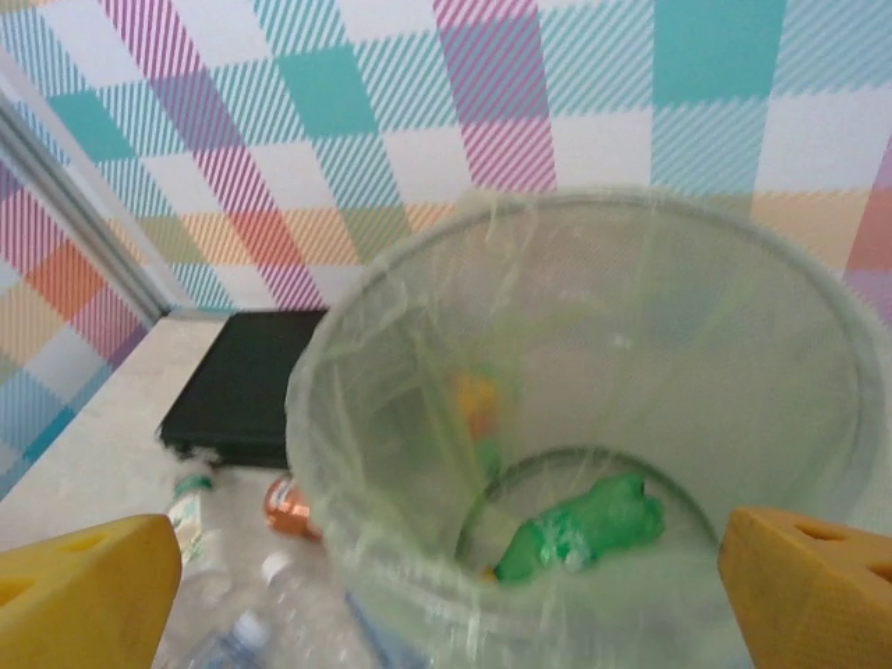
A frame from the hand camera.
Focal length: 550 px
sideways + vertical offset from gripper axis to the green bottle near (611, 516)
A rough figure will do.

0.13 metres right, 0.25 metres down.

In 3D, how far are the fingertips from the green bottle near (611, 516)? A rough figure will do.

About 0.39 metres.

